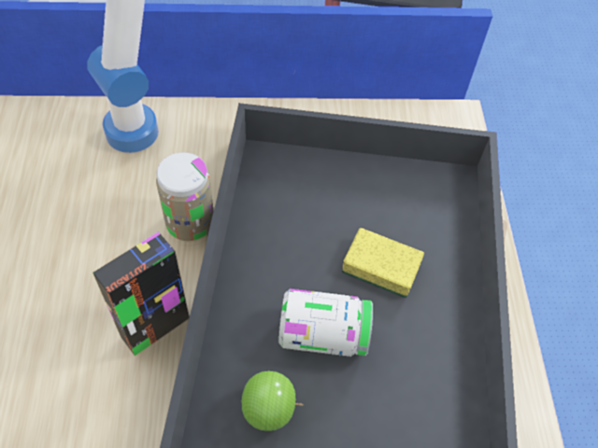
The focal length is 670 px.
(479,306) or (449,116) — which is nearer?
(479,306)

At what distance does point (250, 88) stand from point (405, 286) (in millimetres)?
533

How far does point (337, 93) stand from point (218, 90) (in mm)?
226

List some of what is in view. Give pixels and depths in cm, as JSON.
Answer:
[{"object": "jar", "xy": [185, 196], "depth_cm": 88.7}, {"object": "box", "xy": [144, 292], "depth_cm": 78.1}, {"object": "sponge", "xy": [382, 262], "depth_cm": 93.2}]

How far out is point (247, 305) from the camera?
3.025 ft

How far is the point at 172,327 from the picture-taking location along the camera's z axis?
893 millimetres

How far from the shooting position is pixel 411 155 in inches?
42.28

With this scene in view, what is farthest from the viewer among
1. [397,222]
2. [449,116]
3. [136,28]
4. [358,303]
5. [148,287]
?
[449,116]

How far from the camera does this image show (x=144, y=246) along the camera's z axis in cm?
76.5

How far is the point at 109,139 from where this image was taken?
1.051 meters

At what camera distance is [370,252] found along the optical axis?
94.0 cm

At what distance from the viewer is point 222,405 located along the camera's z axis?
0.843 m

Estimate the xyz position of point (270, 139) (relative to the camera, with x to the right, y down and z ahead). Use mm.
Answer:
(-46, -137, 1082)

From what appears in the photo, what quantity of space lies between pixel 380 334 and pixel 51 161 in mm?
578

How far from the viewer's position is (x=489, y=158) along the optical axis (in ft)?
3.300

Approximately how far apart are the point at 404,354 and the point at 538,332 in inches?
47.51

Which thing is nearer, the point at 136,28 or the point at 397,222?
the point at 136,28

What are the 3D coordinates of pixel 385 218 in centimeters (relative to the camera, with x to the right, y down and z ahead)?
(13.1, -0.8, 101.3)
